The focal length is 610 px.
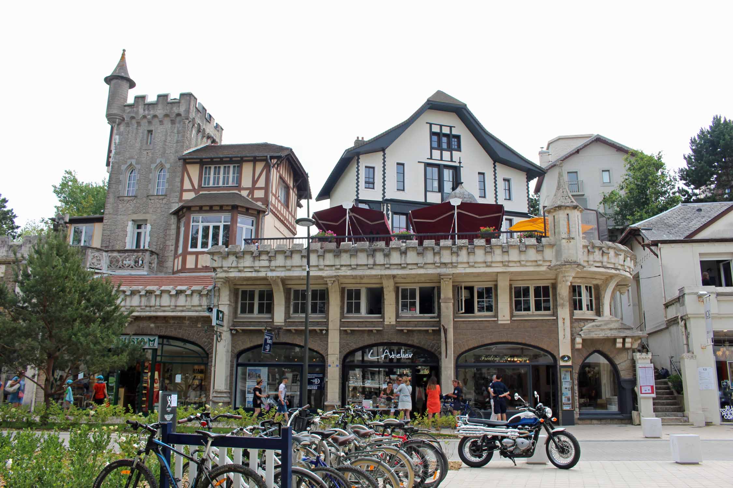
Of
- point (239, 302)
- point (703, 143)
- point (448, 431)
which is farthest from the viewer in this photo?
point (703, 143)

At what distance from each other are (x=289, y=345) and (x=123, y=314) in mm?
6523

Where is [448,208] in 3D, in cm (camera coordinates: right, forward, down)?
(339, 2514, -148)

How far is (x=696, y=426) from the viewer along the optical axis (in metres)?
21.5

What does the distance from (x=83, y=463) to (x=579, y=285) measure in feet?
65.8

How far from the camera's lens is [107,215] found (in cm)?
3147

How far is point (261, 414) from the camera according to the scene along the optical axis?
690 inches

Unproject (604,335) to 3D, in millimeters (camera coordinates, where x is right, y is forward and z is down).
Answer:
(8689, 22156, 3348)

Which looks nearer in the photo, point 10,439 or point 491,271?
point 10,439

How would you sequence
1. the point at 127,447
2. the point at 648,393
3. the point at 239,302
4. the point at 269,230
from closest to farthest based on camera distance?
the point at 127,447
the point at 648,393
the point at 239,302
the point at 269,230

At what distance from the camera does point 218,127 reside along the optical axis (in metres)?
36.2

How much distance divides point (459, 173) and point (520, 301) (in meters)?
10.1

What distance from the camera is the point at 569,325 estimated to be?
74.2 ft

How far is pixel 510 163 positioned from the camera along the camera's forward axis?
3262 cm

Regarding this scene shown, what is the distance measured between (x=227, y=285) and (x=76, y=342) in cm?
670

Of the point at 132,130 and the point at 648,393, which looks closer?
the point at 648,393

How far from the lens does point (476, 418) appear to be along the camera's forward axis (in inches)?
474

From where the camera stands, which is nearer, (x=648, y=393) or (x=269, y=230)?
(x=648, y=393)

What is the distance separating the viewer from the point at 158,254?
30266 millimetres

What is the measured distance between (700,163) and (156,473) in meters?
41.0

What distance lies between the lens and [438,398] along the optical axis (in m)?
19.3

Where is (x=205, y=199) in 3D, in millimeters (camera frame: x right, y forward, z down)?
(-7691, 28969, -2138)

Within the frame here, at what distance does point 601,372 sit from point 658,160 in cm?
2277
